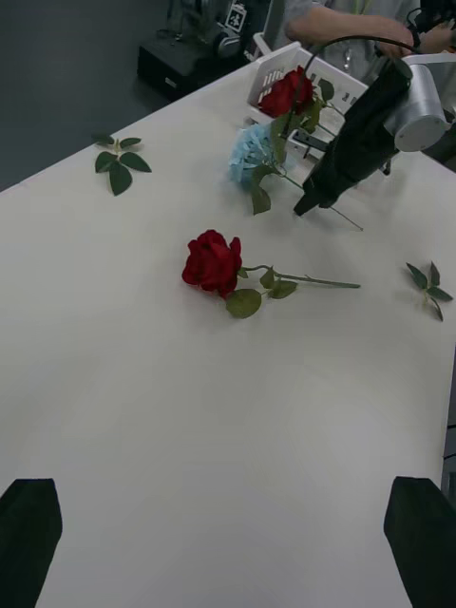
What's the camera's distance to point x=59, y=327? 0.447 meters
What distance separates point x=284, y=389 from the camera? 0.487 meters
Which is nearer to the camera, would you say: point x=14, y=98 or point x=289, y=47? point x=289, y=47
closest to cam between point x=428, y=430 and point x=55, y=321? point x=55, y=321
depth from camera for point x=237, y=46 2.274 meters
